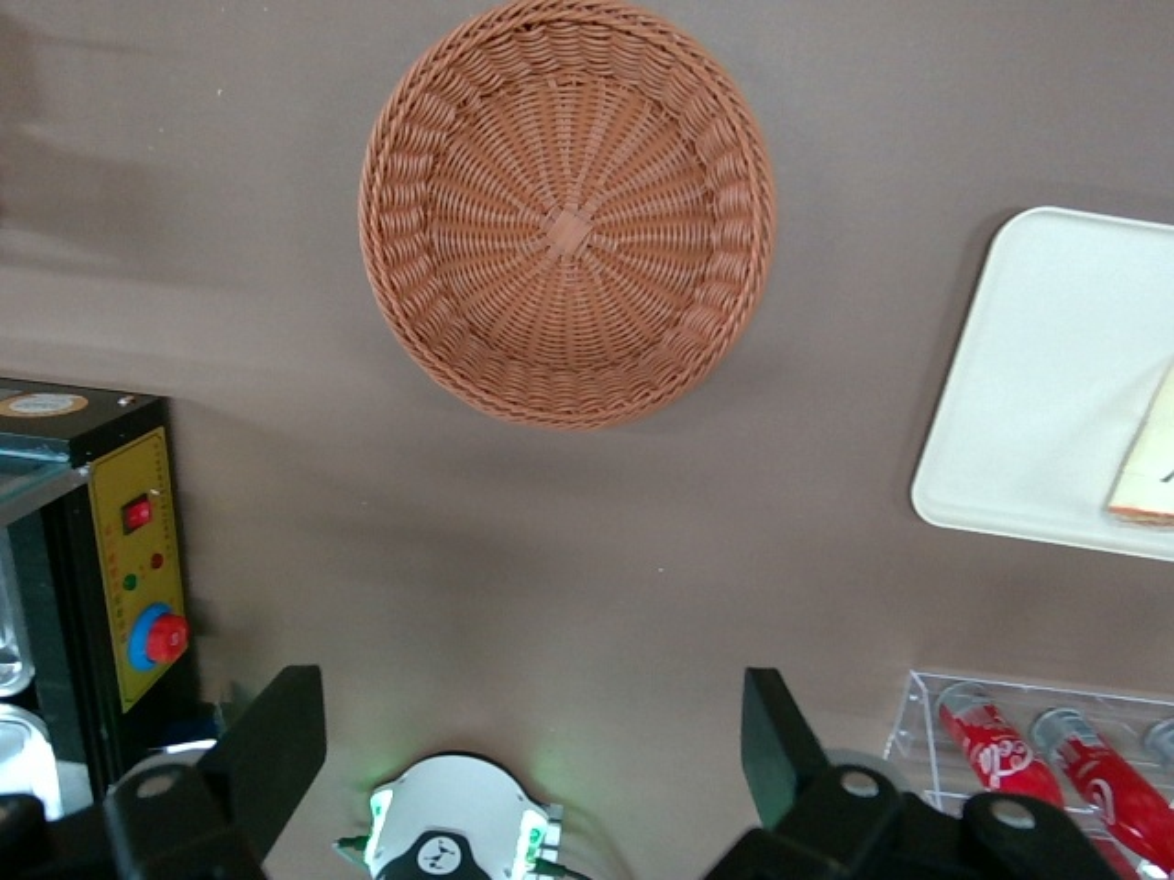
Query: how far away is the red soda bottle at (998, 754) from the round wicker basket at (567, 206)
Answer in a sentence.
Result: The distance of the round wicker basket at (567, 206) from the red soda bottle at (998, 754) is about 0.567 meters.
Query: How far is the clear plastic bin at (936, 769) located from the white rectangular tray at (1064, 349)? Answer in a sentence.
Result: Going straight from the clear plastic bin at (936, 769) to the white rectangular tray at (1064, 349) covers 0.417 meters.
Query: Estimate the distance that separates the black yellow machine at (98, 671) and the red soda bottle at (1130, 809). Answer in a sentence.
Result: From the black yellow machine at (98, 671) to the red soda bottle at (1130, 809) it is 0.847 meters.
